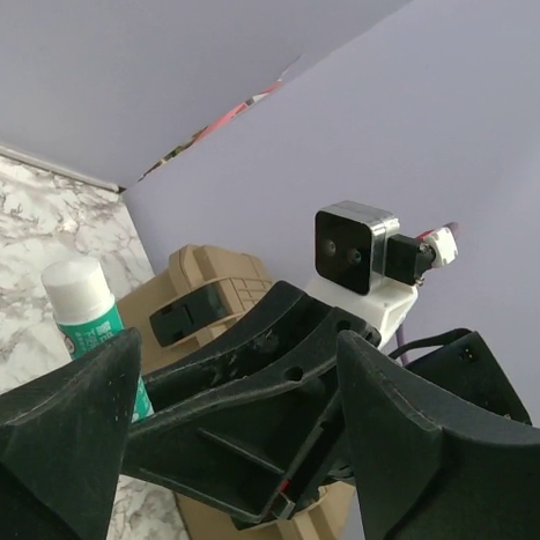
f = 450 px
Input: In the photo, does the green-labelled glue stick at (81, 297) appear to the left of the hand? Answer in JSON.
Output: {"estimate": true}
